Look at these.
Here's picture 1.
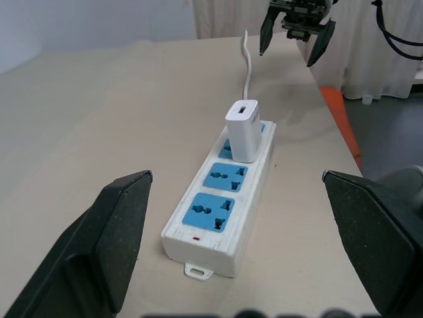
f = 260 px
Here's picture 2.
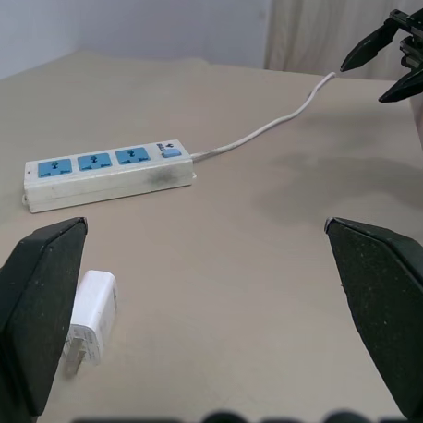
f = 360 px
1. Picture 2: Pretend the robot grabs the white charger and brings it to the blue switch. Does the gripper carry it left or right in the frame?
right
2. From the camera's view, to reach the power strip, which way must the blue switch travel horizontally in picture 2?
left
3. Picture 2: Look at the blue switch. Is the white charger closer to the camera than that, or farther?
closer
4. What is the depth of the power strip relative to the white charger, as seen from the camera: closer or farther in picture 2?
farther
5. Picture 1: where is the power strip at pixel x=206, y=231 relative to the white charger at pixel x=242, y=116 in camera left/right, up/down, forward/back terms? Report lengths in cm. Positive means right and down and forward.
(-3.1, 9.3, -2.9)
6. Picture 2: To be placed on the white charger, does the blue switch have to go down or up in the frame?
down
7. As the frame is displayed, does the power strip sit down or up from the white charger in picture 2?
up
